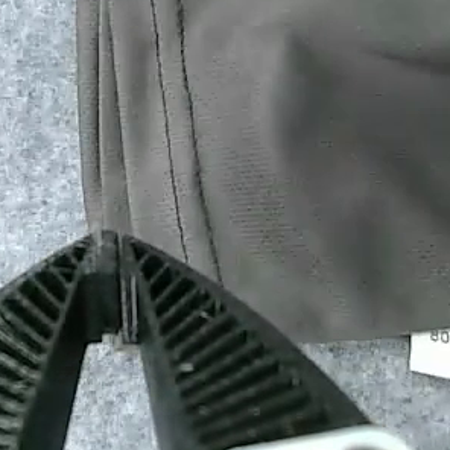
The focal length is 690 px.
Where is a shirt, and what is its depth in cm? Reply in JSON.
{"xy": [361, 57], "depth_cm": 15.4}
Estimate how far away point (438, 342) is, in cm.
17.0
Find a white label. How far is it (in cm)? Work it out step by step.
Position in the image: (441, 354)
Edges: (438, 377), (443, 330)
Apparent span = √((443 - 438)² + (377 - 330)²) = 47 px
Actual span ≈ 1.2 cm
Depth = focal length · actual span / apparent span = 690 · 1.2 / 47 = 17.6 cm
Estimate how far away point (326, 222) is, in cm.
16.0
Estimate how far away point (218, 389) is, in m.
0.087
